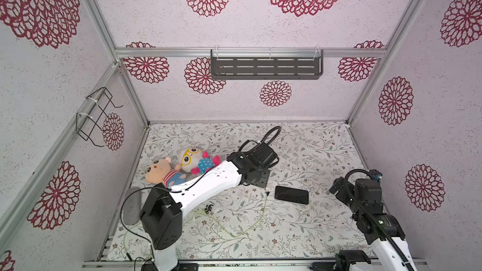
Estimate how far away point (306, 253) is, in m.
0.80
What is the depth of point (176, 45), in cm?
93.5
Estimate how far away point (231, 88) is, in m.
1.12
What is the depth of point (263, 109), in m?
1.23
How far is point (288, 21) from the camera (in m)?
0.87
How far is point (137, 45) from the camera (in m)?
0.93
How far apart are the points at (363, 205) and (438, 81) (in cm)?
52.9
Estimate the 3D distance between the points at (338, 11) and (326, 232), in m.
0.86
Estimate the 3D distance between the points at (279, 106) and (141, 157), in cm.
78.0
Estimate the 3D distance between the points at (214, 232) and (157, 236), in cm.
42.3
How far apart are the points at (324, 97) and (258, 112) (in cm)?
36.4
